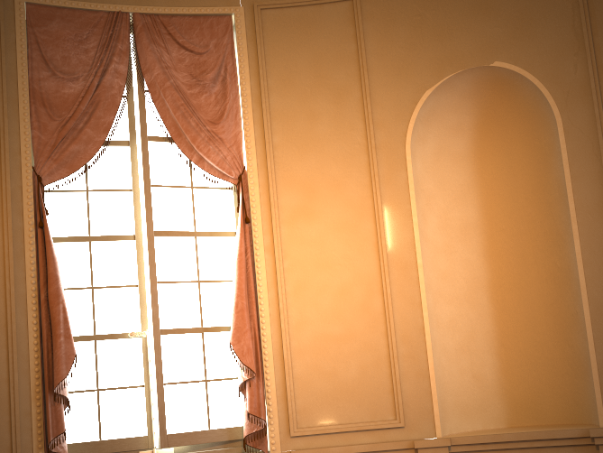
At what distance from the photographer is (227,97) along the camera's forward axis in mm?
5203

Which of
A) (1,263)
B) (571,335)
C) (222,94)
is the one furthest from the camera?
(222,94)

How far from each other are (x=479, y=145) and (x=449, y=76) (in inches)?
22.4

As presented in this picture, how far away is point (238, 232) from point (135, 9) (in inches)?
62.4

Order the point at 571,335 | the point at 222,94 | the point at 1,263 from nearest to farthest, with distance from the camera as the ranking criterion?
the point at 1,263
the point at 571,335
the point at 222,94

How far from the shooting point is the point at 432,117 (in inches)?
209

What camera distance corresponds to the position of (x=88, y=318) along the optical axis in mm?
4912

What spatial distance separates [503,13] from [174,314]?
2779mm

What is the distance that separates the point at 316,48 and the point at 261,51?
0.36 m

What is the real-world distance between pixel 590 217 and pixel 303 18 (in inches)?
88.2

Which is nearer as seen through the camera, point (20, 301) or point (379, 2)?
point (20, 301)

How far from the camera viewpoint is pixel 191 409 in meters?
4.89

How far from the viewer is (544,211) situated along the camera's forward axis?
16.8 ft

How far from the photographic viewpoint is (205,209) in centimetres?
524

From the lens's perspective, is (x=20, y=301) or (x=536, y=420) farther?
(x=536, y=420)

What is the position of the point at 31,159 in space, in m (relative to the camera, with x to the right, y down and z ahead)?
(-1.68, -0.41, 5.01)

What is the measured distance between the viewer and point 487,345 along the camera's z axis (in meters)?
5.18

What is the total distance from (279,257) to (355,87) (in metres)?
1.21

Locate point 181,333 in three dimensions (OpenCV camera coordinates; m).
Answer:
(-0.75, 0.67, 4.97)

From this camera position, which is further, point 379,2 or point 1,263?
point 379,2

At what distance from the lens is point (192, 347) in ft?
16.4

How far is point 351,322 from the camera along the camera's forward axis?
4950mm

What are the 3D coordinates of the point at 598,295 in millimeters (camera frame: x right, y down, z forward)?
(1701, 396, 4569)
